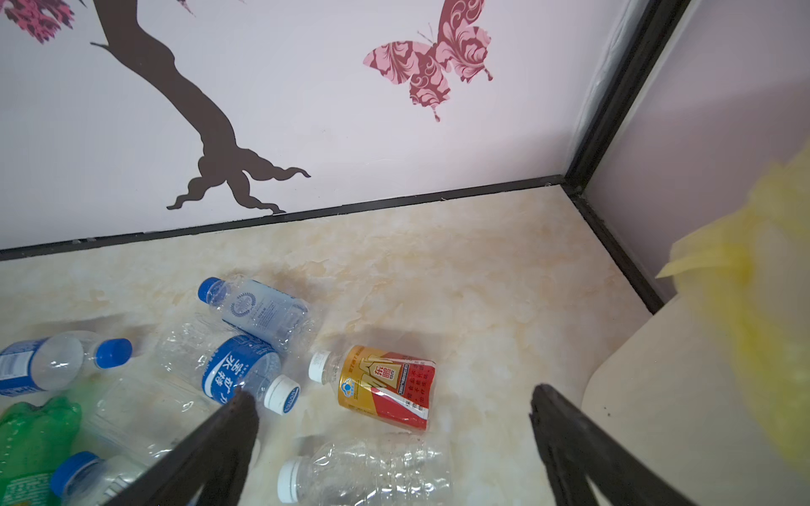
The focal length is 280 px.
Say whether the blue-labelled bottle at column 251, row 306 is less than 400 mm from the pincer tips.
Yep.
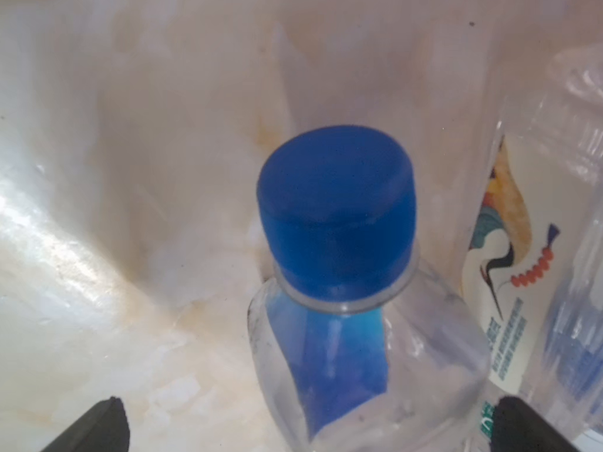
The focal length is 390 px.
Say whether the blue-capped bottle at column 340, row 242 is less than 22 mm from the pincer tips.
Nope.
